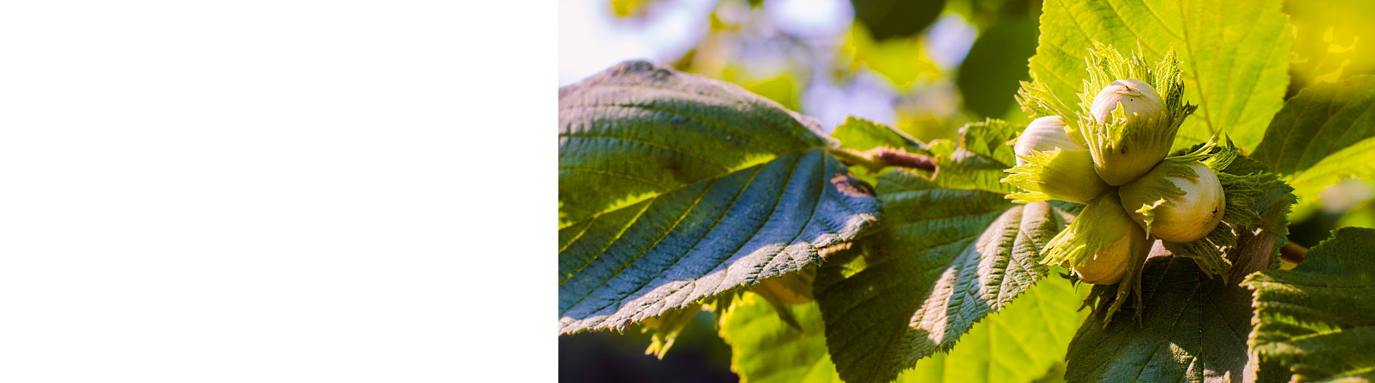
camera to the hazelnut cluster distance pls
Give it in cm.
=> 20.4 cm.
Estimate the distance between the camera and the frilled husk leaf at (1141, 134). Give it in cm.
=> 20.0 cm.
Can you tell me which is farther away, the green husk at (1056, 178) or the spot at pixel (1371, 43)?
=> The spot at pixel (1371, 43).
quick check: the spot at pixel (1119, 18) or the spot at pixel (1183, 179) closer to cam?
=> The spot at pixel (1183, 179).
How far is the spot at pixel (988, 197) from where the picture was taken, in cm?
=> 28.9 cm.
